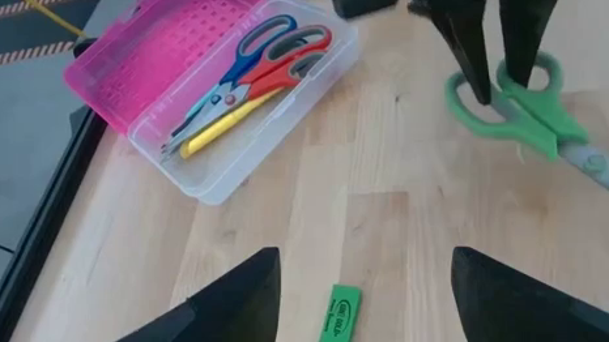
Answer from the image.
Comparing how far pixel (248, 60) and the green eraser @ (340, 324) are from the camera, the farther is pixel (248, 60).
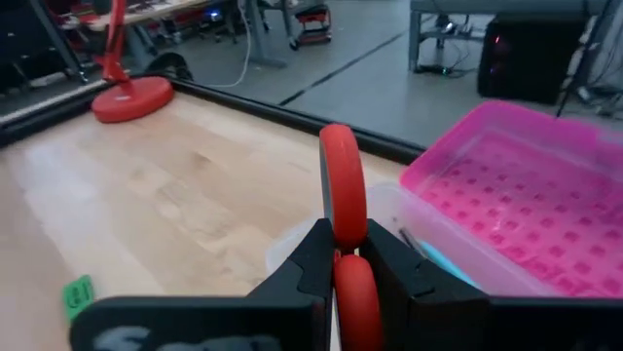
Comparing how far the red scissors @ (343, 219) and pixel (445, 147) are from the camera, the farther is pixel (445, 147).
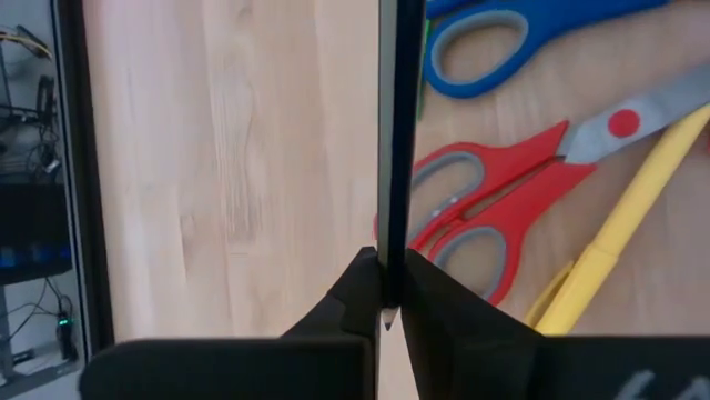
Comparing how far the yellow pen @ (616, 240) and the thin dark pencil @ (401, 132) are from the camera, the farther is the yellow pen.
